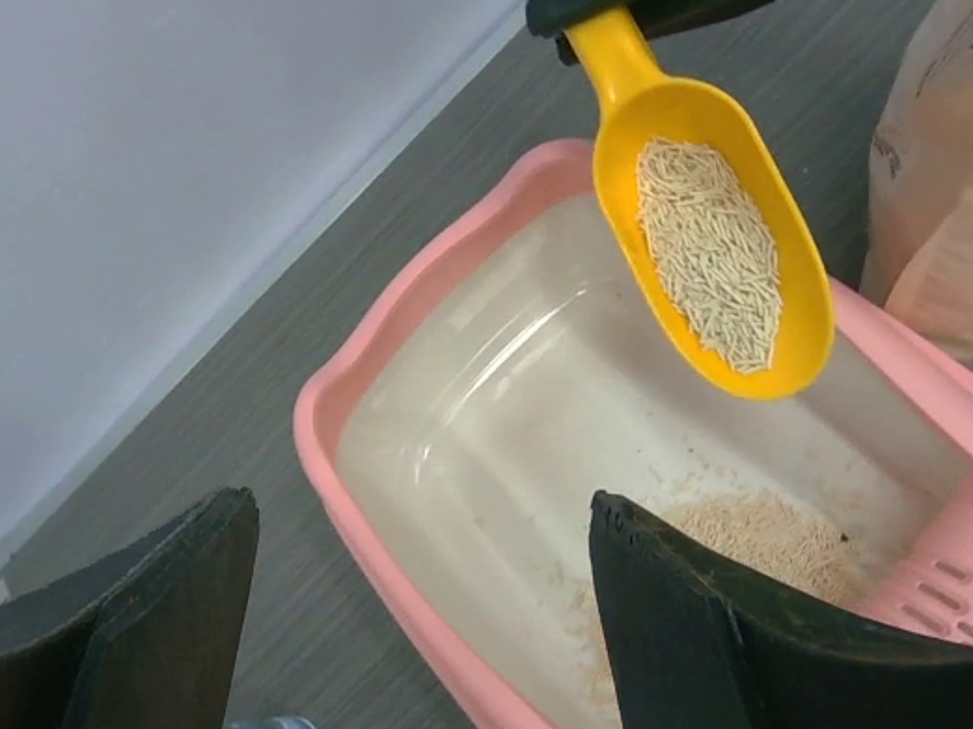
Query: Horizontally speaking, is the litter box @ x=507, y=385 right of the tool tip?
Result: Yes.
Query: By how much, and which way, is the bag @ x=947, y=267 off to the side of the gripper?
Result: My estimate is 22.6 cm to the right.
Query: Advance the TCP 20 cm along its approach direction: would it remain short of the bag @ x=947, y=267?
Result: No.
Query: From the fingertips, how far forward (along the gripper axis) is the litter box @ x=507, y=385?
Result: 26.1 cm in the pointing direction.
